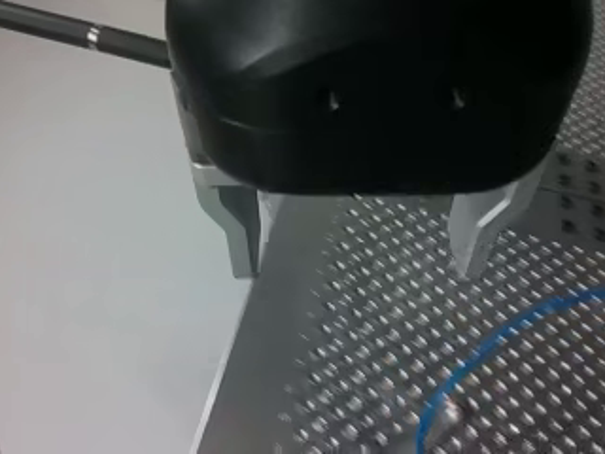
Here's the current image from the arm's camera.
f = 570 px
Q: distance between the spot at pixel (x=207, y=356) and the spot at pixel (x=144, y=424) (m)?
Roughly 0.060 meters in a straight line.
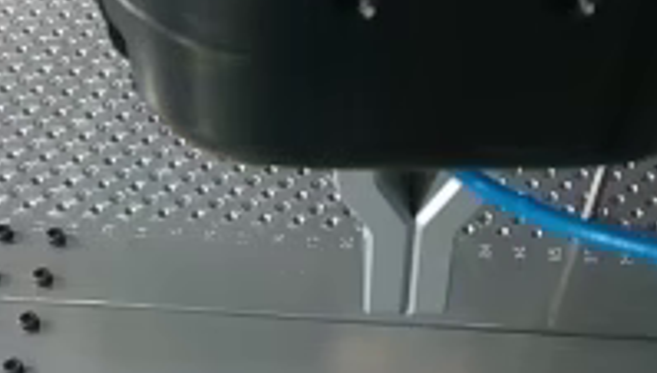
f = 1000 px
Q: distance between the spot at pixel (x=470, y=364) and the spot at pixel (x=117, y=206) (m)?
Roughly 0.228 meters in a straight line.
